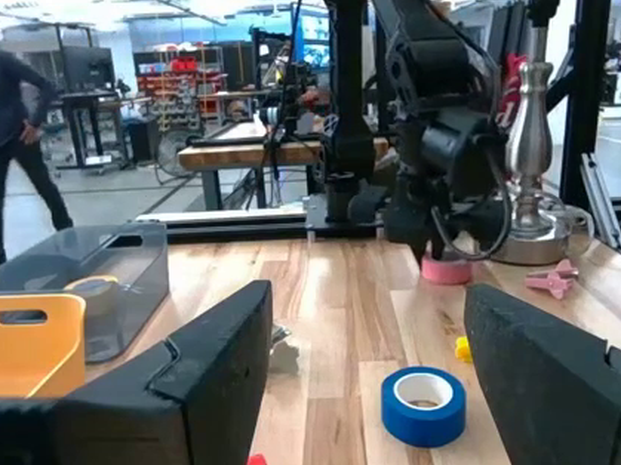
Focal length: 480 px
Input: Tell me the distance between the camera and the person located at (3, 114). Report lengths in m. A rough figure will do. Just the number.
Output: 2.9
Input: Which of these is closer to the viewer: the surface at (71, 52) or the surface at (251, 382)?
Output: surface at (251, 382)
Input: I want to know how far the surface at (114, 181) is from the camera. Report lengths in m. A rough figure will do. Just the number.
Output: 4.5
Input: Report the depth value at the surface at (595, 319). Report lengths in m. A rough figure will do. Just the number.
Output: 0.5
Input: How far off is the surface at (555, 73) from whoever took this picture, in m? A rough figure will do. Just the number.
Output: 0.7
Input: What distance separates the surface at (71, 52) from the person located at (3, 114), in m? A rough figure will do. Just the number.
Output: 2.1
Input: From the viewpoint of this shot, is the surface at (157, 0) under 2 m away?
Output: No.
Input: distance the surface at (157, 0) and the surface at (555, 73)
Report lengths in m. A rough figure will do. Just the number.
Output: 4.7
